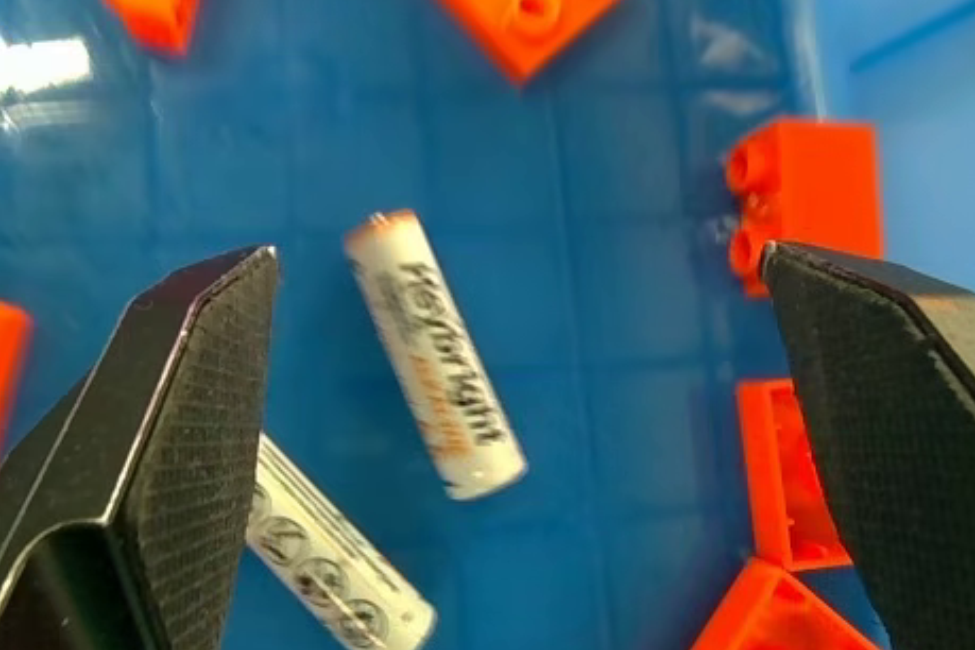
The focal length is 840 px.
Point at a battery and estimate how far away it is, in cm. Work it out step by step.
Position in the image: (453, 400)
Endpoints: (372, 219), (492, 490)
Size in pixels = √((492 - 372)² + (490 - 219)²) = 296 px
Physical size ≈ 4.8 cm
Depth = focal length × physical size / size in pixels = 840 × 4.8 / 296 = 13.6 cm
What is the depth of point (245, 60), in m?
0.150
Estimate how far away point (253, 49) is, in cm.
15.0
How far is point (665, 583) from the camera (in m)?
0.142
